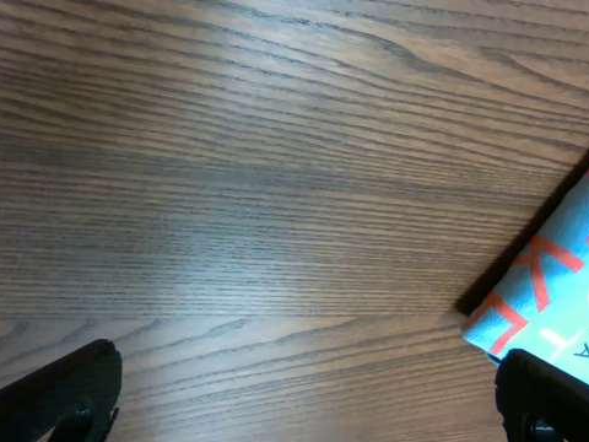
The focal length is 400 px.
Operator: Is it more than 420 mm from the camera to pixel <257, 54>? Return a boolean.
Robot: false
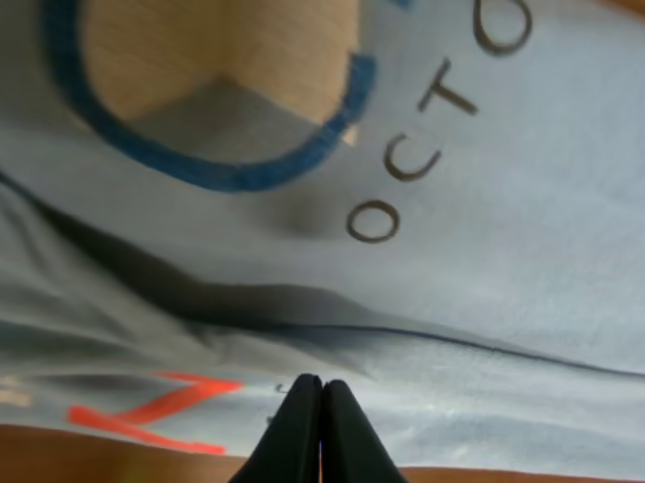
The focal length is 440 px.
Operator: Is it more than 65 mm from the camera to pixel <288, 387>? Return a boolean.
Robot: true
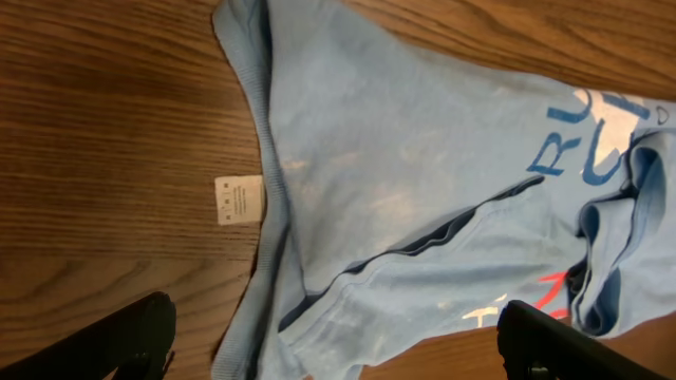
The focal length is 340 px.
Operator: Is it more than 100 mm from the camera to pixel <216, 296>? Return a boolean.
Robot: true
